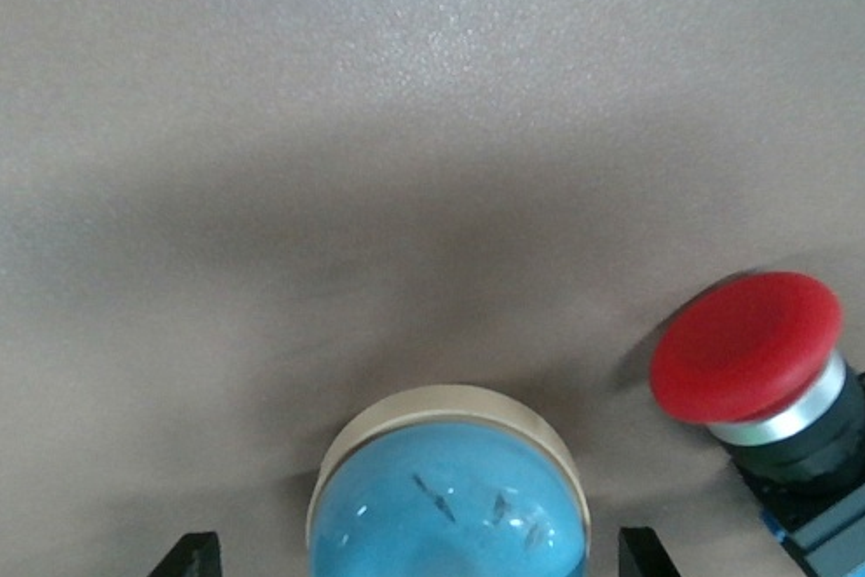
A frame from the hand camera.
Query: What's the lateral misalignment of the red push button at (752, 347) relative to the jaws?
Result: Approximately 6.1 cm right.
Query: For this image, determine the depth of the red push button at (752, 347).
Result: Close to 11.9 cm.
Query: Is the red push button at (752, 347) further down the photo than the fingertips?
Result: No.
